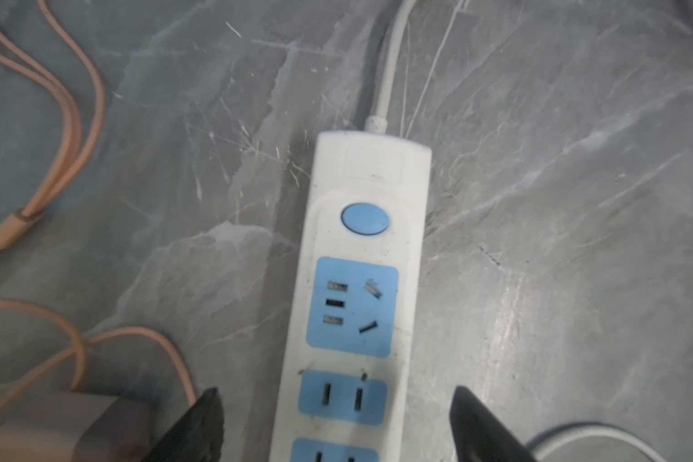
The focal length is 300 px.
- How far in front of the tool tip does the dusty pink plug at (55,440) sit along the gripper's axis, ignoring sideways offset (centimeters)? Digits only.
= 0.7
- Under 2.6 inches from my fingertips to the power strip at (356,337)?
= Yes.
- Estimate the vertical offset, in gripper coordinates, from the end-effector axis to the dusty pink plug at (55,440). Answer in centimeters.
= 2.9 down
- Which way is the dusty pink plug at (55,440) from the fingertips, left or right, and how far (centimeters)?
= 10.7 left
